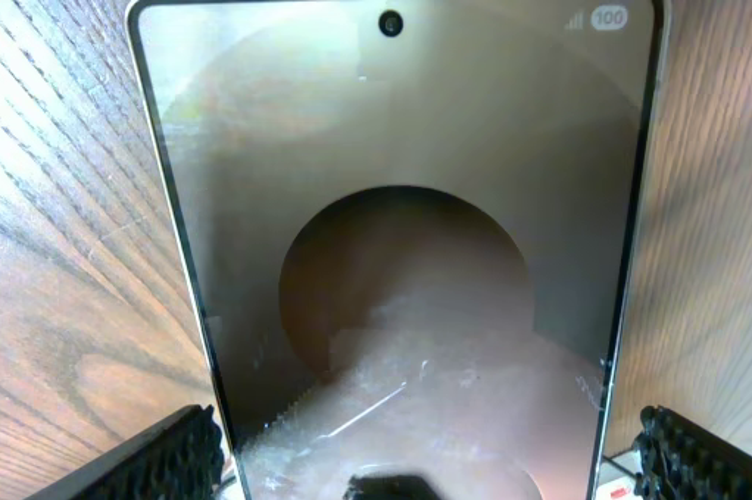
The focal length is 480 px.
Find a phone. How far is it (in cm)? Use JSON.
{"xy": [399, 138], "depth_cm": 6.5}
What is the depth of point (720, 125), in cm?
24.1
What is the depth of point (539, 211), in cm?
6.9
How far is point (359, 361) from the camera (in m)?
0.08
